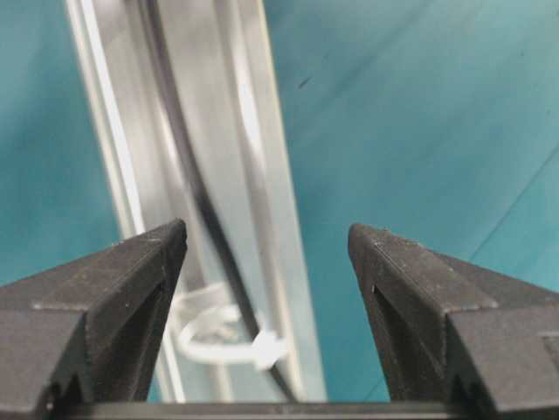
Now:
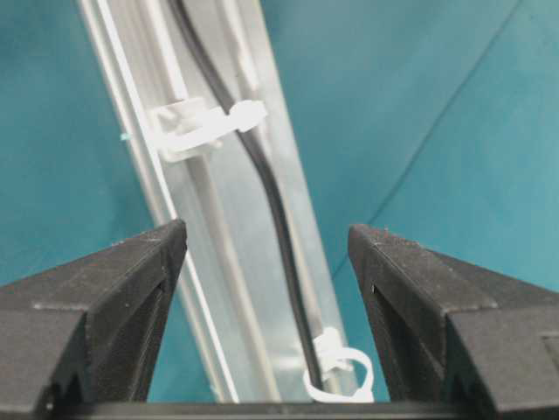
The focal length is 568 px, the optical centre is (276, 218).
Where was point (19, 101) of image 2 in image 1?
[33, 265]
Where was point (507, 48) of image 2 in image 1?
[536, 197]
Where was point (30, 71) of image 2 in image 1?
[48, 235]
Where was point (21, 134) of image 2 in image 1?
hidden
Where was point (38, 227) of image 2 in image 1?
hidden
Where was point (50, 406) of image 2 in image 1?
on the gripper
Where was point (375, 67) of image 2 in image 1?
[401, 221]
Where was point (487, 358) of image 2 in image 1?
on the gripper
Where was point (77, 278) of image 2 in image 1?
on the gripper
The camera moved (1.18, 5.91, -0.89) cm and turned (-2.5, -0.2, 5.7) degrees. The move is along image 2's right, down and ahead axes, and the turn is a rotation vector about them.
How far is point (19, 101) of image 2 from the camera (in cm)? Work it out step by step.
Same point in image 1: (33, 265)
Lens distortion: small
Corrected for the turn = (33, 265) rotated by (2.5, 0.2, -5.7) degrees = (41, 264)
Disparity in y = 264 - 101 = 163 px
Pixels from centre = 264 - 218 = 46 px
Depth = (focal length * move down - pixels from centre * move ahead) / disparity = (568 * 5.91 - 46 * (-0.89)) / 163 = (3356.88 - (-40.94)) / 163 = 3397.82 / 163 = 20.8 cm
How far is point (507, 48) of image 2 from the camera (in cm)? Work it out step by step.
Same point in image 1: (536, 197)
Lens distortion: small
Corrected for the turn = (536, 197) rotated by (2.5, 0.2, -5.7) degrees = (535, 146)
Disparity in y = 146 - 48 = 98 px
Pixels from centre = 146 - 218 = -72 px
Depth = (focal length * move down - pixels from centre * move ahead) / disparity = (568 * 5.91 - (-72) * (-0.89)) / 98 = (3356.88 - 64.08) / 98 = 3292.8 / 98 = 33.6 cm
